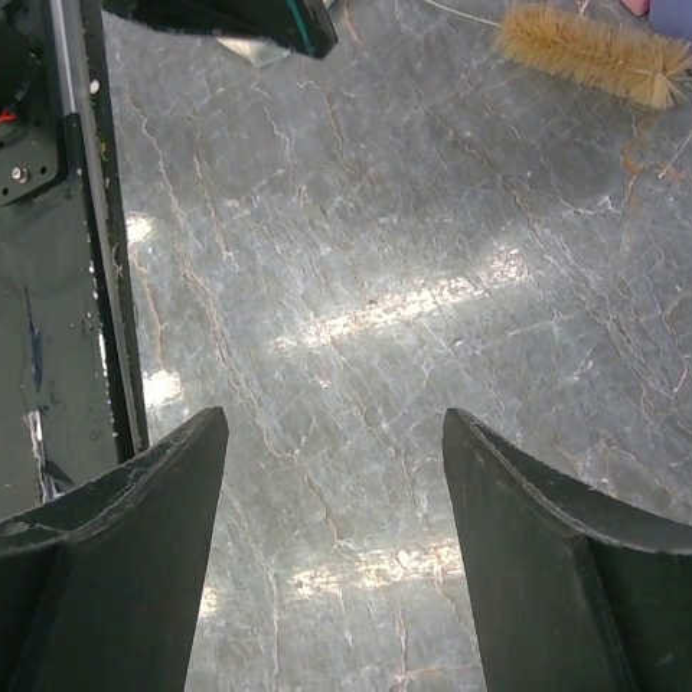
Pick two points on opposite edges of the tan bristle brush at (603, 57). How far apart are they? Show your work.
Real size ≈ 8.8 cm
Edge pixels: (498, 31), (685, 78)
Size in pixels = √((685 − 498)² + (78 − 31)²) = 193 px
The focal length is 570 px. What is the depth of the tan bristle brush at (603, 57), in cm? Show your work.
Depth = focal length × real size / size in pixels = 570 × 8.8 / 193 = 26.0 cm
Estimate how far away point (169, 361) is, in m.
0.350
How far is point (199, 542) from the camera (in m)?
0.121
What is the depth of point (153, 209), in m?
0.369
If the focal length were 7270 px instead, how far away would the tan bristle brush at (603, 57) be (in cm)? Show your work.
Depth = focal length × real size / size in pixels = 7270 × 8.8 / 193 = 331.5 cm
